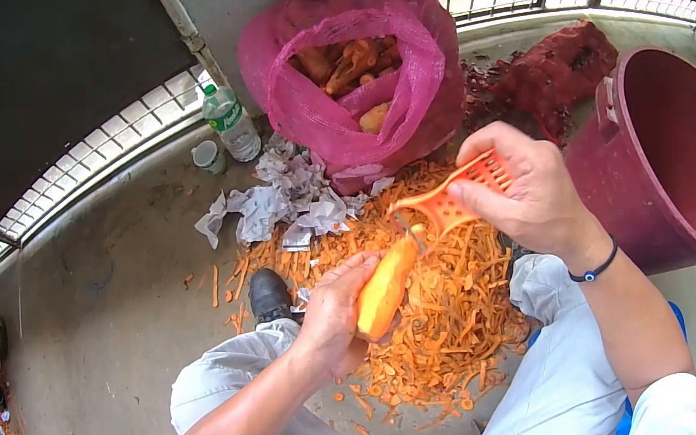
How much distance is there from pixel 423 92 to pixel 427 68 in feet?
0.143

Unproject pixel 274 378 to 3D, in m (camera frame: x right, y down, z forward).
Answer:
(-0.074, 0.149, 0.293)

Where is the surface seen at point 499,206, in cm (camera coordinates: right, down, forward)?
(11.1, -0.9, 23.5)

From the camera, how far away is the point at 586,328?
0.306m

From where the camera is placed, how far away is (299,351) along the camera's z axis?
11.55 inches

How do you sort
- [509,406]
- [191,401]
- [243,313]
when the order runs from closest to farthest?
1. [191,401]
2. [509,406]
3. [243,313]

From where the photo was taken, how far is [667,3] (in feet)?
3.057

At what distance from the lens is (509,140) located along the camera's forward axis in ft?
0.742

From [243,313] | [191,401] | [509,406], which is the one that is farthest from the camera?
[243,313]

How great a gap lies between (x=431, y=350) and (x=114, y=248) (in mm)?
1148

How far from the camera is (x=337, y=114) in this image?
619 millimetres

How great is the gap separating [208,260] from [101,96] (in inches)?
29.83

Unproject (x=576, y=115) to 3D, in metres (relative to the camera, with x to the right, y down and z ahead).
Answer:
(0.741, -0.350, 0.911)

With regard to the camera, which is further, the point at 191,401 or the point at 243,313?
the point at 243,313

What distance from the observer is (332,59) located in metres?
0.681

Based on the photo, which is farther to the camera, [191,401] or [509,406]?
[509,406]

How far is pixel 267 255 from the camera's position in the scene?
93.2 cm

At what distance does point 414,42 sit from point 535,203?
428 millimetres

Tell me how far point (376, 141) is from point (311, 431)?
51.3 centimetres

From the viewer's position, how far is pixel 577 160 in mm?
546

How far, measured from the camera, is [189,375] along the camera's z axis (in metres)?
0.372

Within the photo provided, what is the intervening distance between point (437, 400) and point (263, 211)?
669 millimetres
